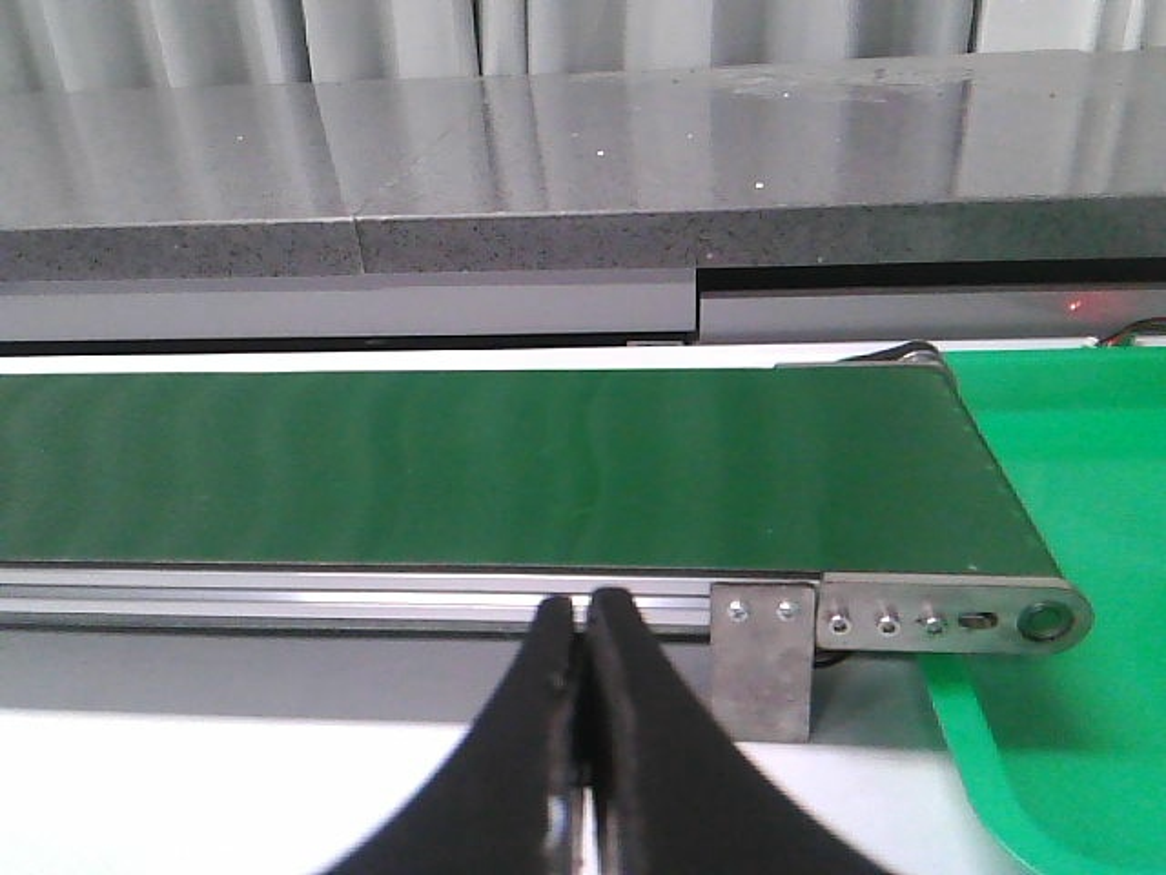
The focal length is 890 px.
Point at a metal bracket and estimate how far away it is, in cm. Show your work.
Position in the image: (758, 620)
Edge pixels: (713, 660), (813, 660)
Span in pixels = 813 - 713 = 100 px
True span ~ 3.2 cm
Distance from the camera = focal length * true span / span in pixels = 890 * 3.2 / 100 = 28.5 cm
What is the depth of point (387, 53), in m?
1.05
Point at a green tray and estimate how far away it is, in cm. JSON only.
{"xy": [1059, 739], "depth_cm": 30.1}
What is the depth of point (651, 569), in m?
0.29
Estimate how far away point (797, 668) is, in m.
0.30
